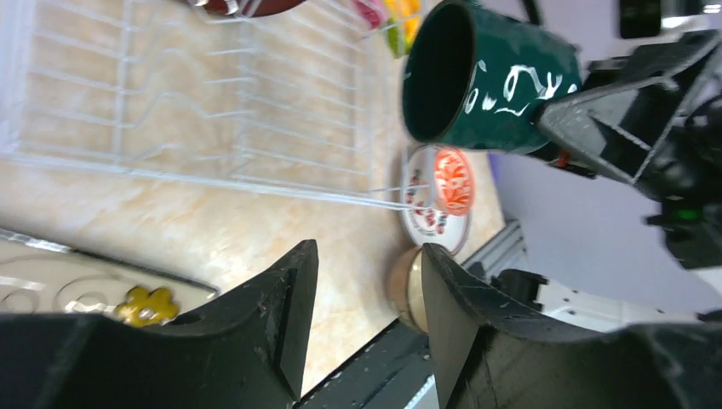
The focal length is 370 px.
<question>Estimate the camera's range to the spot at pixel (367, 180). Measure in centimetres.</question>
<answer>54.5 centimetres</answer>
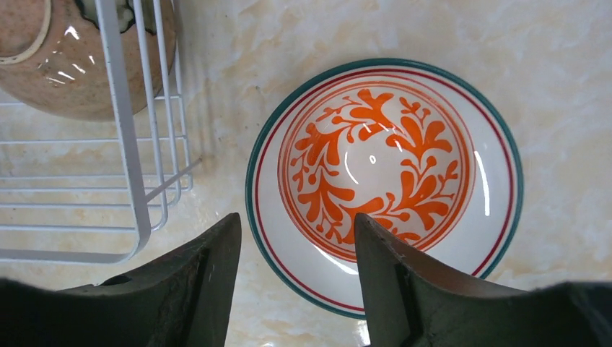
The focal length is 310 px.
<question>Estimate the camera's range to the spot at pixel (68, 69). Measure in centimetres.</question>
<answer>17.5 centimetres</answer>
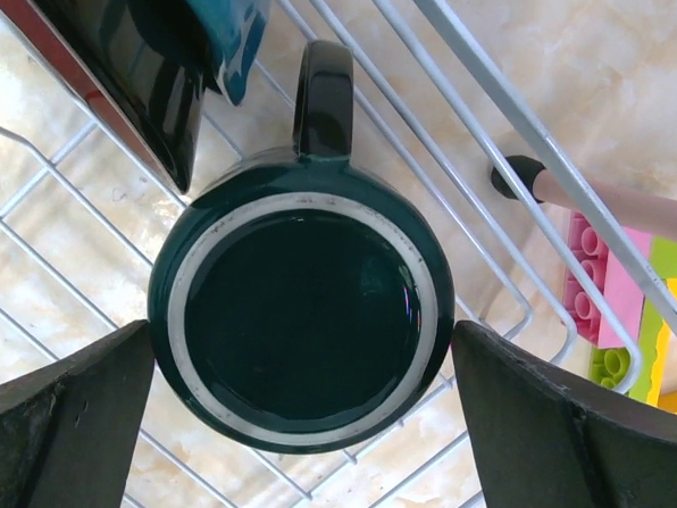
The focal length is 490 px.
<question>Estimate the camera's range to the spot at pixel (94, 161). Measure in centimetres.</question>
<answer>21.4 centimetres</answer>
